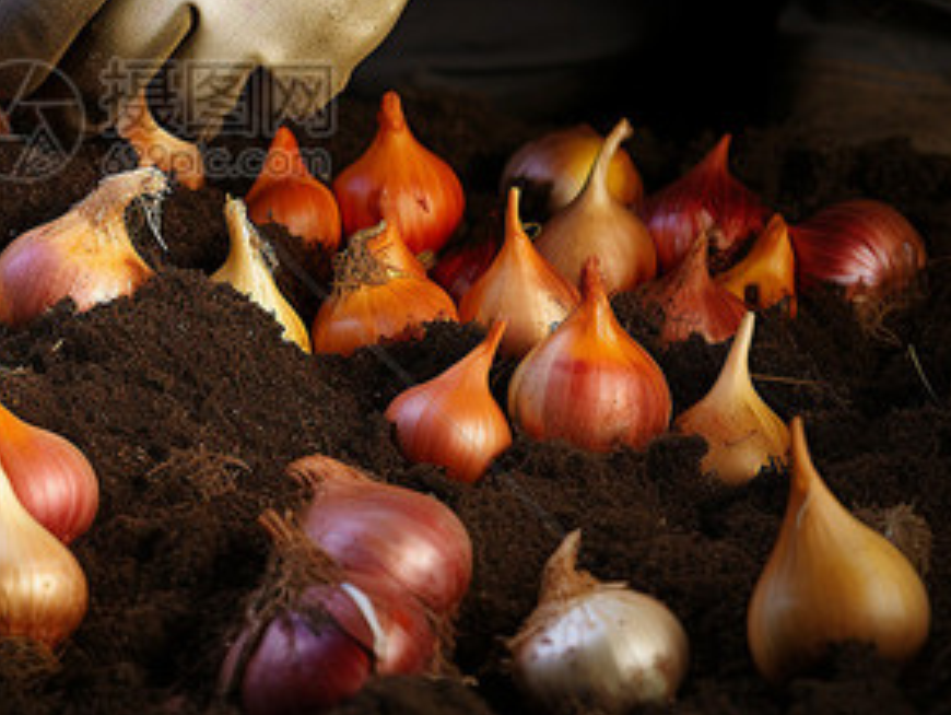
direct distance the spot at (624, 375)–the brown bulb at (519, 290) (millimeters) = 79
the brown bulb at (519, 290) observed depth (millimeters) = 932
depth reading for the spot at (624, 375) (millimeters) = 860
